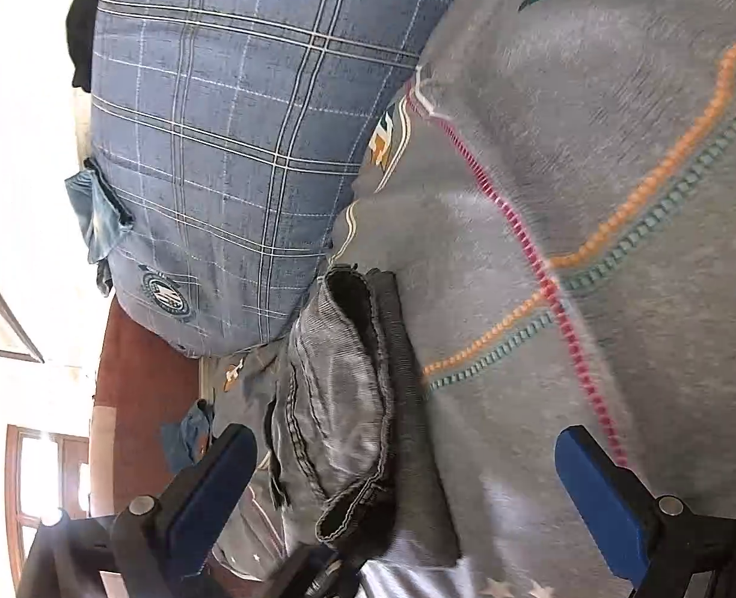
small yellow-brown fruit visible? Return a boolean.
False
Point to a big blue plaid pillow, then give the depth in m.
(228,106), 0.322 m
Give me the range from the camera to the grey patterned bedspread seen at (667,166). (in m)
0.079 m
